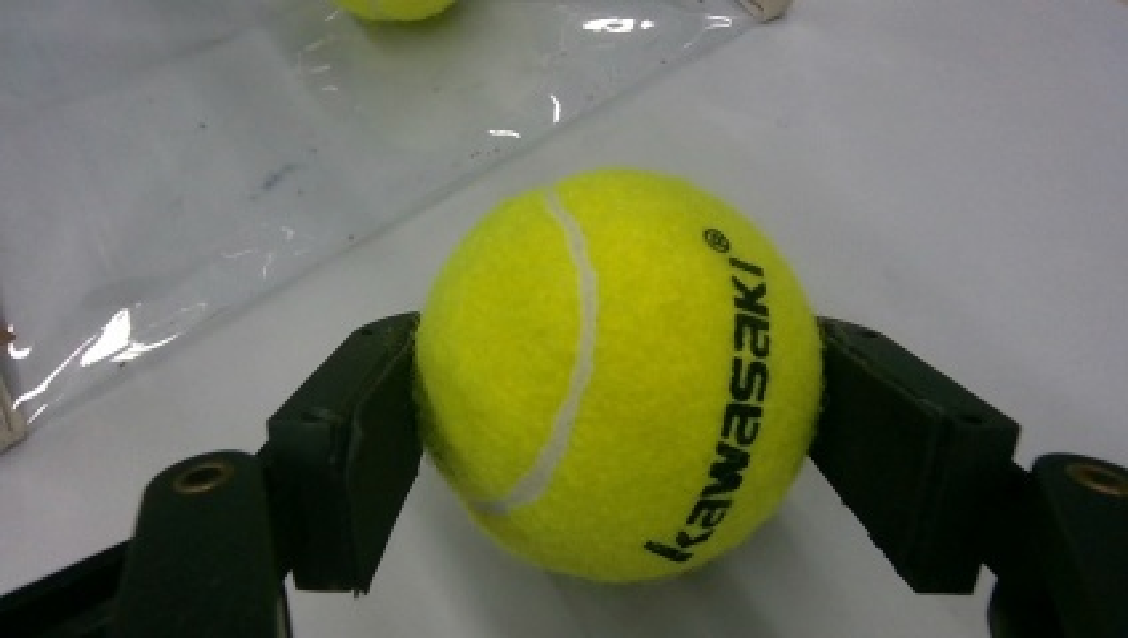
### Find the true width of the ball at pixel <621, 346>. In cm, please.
5.5 centimeters

